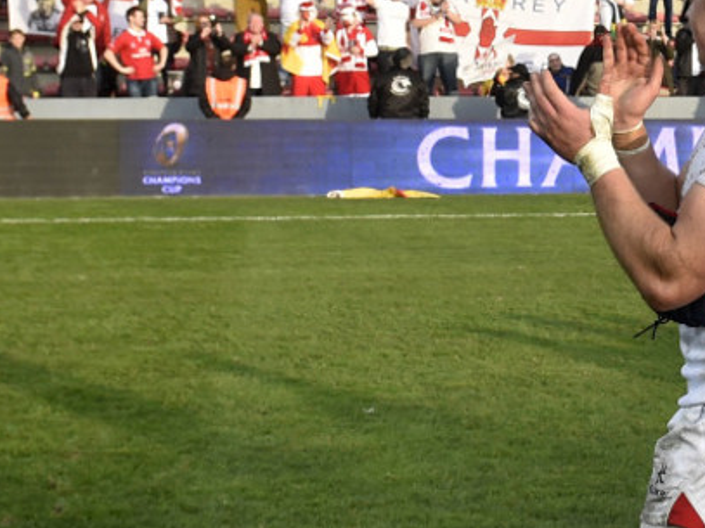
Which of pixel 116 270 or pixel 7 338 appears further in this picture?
pixel 116 270

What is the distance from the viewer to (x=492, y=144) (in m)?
22.2

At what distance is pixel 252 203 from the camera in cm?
2054

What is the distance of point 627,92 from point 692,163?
25 centimetres

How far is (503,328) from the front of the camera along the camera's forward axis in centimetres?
1087

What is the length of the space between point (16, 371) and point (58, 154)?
12.2 m

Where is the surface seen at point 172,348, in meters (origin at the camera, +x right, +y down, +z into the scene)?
(-1.07, 0.50, 10.14)

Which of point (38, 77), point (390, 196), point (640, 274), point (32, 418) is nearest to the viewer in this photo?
point (640, 274)

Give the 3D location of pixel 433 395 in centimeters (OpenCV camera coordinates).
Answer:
(42, 67, 864)

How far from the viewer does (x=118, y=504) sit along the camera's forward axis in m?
6.60

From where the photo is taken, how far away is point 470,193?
22.0m

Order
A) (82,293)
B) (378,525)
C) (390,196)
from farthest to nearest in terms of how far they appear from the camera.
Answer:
(390,196)
(82,293)
(378,525)

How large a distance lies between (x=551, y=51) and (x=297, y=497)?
63.1ft

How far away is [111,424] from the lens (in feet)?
26.4

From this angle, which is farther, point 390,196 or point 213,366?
point 390,196

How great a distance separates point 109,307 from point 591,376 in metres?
4.09

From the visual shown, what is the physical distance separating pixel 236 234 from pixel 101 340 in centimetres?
628

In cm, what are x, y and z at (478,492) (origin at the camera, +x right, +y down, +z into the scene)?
(50, 90, 670)

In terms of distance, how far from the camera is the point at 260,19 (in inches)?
921

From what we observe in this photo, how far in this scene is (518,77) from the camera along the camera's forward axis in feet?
77.6

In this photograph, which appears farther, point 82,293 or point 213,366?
point 82,293

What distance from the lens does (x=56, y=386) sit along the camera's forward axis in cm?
906

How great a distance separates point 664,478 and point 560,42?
72.7 ft
